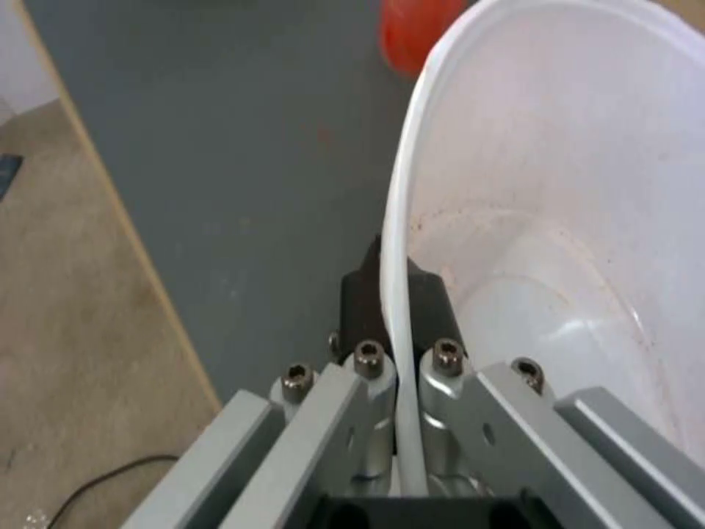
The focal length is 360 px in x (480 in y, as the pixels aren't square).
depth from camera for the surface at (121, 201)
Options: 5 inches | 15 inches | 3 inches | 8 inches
8 inches
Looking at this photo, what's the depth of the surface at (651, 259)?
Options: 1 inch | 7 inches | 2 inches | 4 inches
7 inches
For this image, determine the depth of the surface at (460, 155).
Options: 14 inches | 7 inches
7 inches
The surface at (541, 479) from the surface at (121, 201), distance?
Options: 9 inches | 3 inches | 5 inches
9 inches
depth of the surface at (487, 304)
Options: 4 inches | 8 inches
8 inches
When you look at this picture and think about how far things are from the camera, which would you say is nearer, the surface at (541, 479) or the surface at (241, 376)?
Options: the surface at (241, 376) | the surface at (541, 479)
the surface at (541, 479)
